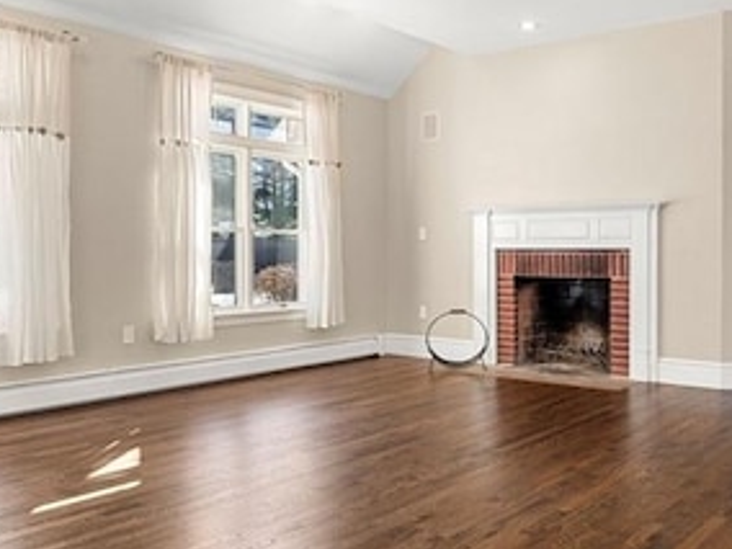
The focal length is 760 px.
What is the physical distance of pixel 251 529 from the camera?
3160 millimetres

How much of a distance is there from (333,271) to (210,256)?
4.67 ft

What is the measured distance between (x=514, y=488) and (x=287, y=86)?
486 centimetres

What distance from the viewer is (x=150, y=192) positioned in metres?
6.19

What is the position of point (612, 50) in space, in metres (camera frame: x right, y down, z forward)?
(2.14, -1.94, 6.31)

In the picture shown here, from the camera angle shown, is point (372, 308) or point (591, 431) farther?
point (372, 308)

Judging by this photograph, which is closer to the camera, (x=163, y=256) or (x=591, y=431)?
(x=591, y=431)

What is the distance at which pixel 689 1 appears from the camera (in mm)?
5424

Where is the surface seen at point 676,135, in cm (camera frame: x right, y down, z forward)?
(257, -115, 596)

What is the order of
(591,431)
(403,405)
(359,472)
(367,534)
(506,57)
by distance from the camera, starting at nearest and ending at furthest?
(367,534), (359,472), (591,431), (403,405), (506,57)

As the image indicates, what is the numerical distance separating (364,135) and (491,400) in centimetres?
352

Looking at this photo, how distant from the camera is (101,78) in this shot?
5968 millimetres

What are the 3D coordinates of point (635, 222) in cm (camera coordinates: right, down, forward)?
(229, -43, 617)

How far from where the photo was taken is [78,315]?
19.2 feet

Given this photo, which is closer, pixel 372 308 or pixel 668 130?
pixel 668 130

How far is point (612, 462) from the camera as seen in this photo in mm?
3898

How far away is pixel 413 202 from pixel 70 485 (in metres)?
4.94

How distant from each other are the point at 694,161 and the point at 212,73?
13.4ft

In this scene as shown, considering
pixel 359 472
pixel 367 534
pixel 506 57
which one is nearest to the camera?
pixel 367 534

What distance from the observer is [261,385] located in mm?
6599

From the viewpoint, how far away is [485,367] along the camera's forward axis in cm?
704

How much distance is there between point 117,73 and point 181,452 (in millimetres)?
3124

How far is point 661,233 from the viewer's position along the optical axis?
6079 millimetres
